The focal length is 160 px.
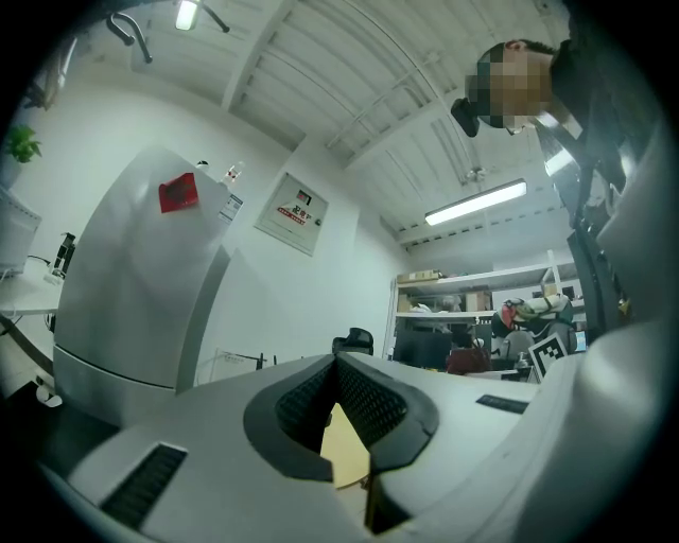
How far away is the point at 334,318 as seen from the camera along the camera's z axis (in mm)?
1276

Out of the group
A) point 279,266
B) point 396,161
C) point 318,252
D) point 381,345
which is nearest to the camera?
point 279,266

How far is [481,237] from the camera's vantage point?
2046mm

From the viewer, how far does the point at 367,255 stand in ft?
6.662

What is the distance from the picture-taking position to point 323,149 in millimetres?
1478

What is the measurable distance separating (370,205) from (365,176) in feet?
1.658

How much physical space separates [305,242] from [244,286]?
542mm

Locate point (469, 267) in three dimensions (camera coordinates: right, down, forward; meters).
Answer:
(2.091, -0.069, 2.140)

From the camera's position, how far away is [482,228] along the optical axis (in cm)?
205.4

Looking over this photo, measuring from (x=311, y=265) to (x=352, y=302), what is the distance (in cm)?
74.5

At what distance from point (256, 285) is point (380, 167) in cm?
182.0

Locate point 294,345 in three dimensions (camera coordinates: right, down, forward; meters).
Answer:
(-0.302, 0.503, 1.022)

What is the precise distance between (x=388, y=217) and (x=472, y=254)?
58.42 inches

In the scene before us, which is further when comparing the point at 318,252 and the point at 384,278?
the point at 384,278

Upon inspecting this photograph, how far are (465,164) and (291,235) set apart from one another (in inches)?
78.87

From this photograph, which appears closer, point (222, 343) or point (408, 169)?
point (222, 343)

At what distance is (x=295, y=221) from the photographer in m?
1.163

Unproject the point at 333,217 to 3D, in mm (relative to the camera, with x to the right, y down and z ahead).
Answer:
(-44, -499, 1425)

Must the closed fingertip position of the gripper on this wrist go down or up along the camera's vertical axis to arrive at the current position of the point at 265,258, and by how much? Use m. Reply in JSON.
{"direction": "up", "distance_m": 0.144}

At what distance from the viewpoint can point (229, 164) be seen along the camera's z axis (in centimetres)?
104.4

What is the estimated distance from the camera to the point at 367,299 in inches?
74.86

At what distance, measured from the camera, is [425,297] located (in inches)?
93.83

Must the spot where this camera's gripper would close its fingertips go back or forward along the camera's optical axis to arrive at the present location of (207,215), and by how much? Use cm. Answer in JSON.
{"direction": "forward", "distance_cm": 40.6}

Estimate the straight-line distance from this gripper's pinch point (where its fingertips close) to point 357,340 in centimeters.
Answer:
137.5

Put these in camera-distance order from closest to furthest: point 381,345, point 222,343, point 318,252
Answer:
point 222,343, point 318,252, point 381,345

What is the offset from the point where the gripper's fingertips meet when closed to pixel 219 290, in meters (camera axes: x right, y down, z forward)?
(-0.681, 0.048, 0.668)
